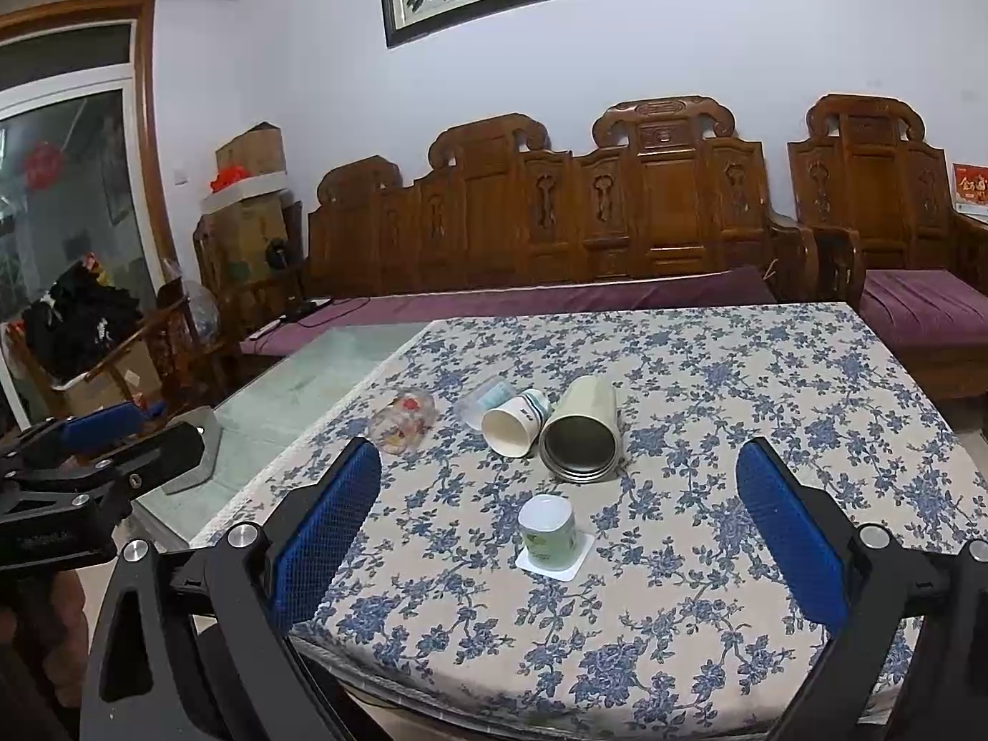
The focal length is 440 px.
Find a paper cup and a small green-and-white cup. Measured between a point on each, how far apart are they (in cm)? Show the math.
Paper cup: at (515, 420), depth ≈ 53.2 cm
Small green-and-white cup: at (547, 531), depth ≈ 35.1 cm
Difference in the image plane ≈ 7.4 cm
Depth difference = 53.2 − 35.1 = 18.1 cm
Distance = √(difference in the image plane² + depth difference²) = √(7.4² + 18.1²) = 19.6 cm
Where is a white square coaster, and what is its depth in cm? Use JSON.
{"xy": [571, 572], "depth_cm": 36.7}
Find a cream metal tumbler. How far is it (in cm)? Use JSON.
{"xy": [583, 430], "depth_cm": 50.1}
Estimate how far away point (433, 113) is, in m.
1.705
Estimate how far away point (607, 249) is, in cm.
159.5
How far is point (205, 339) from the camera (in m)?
1.532
